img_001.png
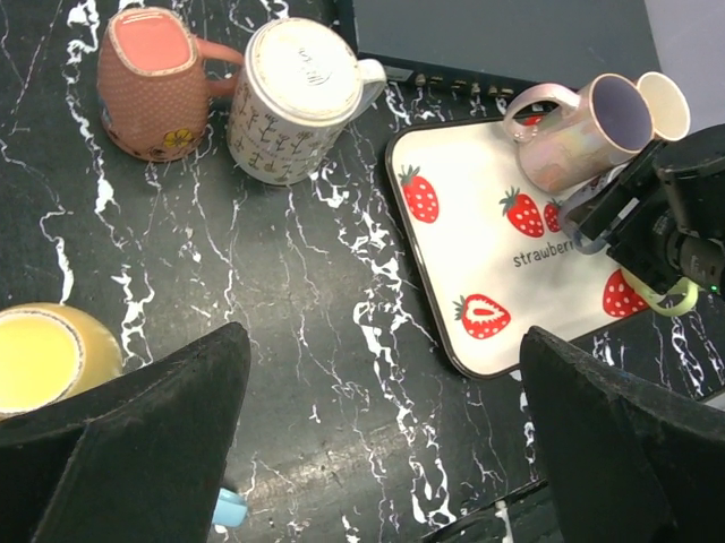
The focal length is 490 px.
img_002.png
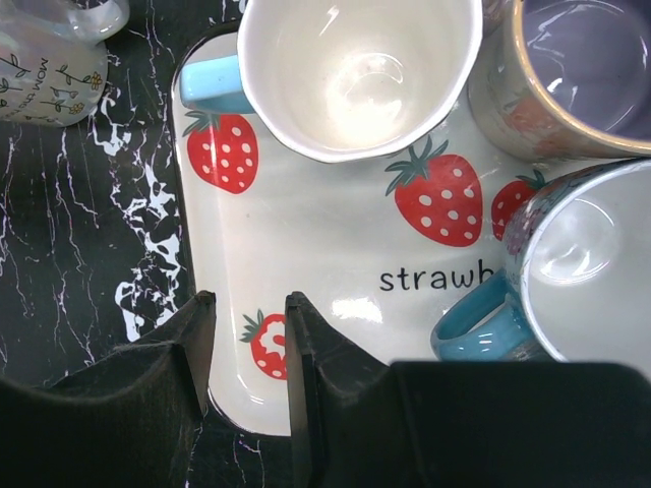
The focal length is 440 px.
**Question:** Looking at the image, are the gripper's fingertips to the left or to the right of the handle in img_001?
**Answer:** left

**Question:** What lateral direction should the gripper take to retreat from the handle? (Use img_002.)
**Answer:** right

